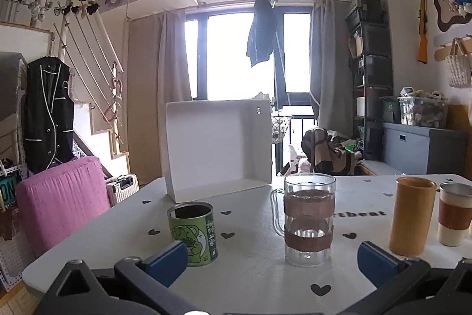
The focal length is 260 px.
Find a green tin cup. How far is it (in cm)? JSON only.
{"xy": [194, 233], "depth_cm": 36.0}
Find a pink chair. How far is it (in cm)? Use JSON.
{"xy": [62, 197], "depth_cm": 108.0}
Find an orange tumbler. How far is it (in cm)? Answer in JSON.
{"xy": [412, 215], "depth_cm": 35.3}
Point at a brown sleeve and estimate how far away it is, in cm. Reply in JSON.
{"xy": [457, 218], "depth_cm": 35.6}
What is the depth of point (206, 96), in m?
2.767
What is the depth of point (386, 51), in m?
1.928
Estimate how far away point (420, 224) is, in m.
0.352
